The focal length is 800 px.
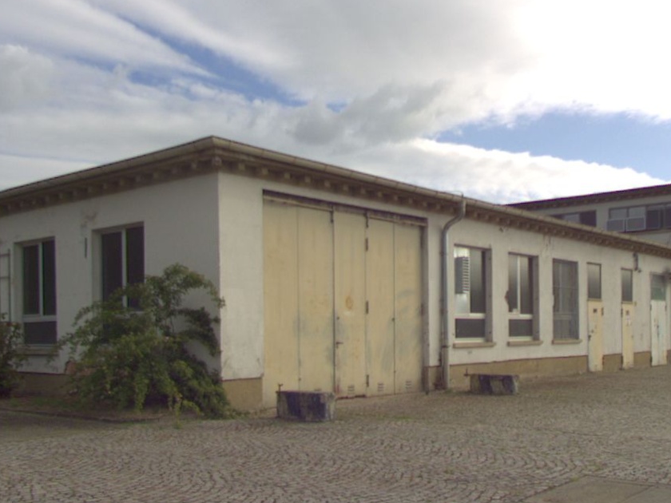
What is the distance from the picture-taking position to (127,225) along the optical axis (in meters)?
14.6

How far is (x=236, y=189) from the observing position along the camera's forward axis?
1326 centimetres

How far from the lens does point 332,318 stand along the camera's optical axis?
49.2 feet

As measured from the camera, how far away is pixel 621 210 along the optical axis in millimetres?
35193

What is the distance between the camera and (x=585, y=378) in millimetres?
21394

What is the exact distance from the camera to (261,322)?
13.4 m

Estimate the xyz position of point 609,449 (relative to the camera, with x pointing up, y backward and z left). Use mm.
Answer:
(-2234, -8977, -3201)

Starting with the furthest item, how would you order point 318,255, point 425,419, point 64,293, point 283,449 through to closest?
point 64,293
point 318,255
point 425,419
point 283,449

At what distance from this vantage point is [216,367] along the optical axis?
12.8m

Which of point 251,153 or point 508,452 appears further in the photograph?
point 251,153

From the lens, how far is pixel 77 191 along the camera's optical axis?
15.2m

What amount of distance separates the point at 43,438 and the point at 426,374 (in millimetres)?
8658

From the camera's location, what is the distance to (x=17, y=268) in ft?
56.8

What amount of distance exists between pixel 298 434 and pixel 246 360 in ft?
8.80

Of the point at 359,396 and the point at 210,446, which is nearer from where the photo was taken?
the point at 210,446

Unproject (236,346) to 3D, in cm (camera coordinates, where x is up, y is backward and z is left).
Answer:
(-150, -1297, 161)

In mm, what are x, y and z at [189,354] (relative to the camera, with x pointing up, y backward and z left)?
(-1661, -13224, 2401)

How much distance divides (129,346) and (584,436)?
6.66m

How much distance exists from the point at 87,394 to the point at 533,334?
1252 centimetres

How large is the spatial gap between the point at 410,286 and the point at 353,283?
1.91 metres

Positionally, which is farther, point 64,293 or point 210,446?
point 64,293

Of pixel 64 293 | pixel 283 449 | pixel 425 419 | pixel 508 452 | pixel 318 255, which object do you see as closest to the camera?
pixel 508 452

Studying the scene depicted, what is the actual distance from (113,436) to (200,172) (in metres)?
4.49
